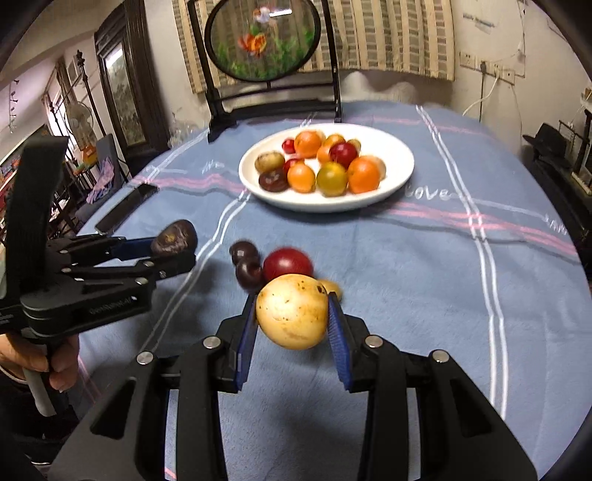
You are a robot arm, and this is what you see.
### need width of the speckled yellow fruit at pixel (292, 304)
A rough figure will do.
3 centimetres

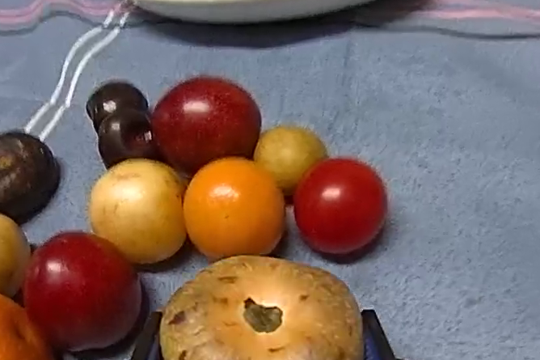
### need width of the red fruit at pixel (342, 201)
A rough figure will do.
3 centimetres

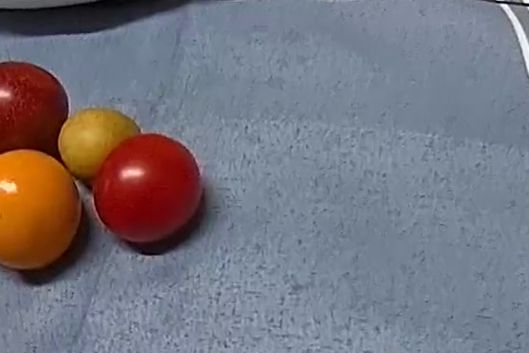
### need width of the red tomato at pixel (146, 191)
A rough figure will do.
3 centimetres

